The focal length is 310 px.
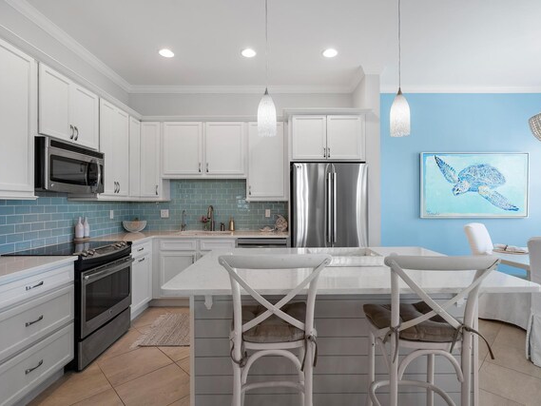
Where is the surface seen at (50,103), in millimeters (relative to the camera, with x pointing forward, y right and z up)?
(2456, -1694, 772)

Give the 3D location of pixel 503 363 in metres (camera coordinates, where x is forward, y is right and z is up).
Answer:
(2.42, 1.86, -1.28)

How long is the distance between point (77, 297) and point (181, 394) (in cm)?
105

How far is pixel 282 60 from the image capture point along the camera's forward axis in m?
3.43

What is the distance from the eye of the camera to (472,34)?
9.52ft

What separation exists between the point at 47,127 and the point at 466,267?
9.46 feet

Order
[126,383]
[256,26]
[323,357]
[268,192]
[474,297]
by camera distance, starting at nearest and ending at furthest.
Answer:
1. [474,297]
2. [323,357]
3. [126,383]
4. [256,26]
5. [268,192]

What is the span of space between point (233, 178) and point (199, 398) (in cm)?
273

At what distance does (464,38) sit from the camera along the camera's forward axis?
9.76 ft

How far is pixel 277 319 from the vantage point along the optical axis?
57.4 inches

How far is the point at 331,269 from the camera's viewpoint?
5.71 ft

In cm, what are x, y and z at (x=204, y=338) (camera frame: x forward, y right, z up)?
(171, -36, -74)

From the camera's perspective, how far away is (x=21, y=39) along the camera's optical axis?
212cm

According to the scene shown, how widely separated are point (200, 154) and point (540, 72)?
4.38 meters

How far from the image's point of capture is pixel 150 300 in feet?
12.8

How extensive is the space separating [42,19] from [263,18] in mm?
1878

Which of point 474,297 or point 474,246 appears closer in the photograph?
point 474,297

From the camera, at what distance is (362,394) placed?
1741mm

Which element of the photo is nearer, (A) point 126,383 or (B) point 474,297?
(B) point 474,297

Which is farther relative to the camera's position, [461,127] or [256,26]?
[461,127]

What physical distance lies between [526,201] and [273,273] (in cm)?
431

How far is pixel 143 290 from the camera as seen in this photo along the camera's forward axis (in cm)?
356

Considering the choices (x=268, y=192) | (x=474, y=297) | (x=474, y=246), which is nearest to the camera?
(x=474, y=297)
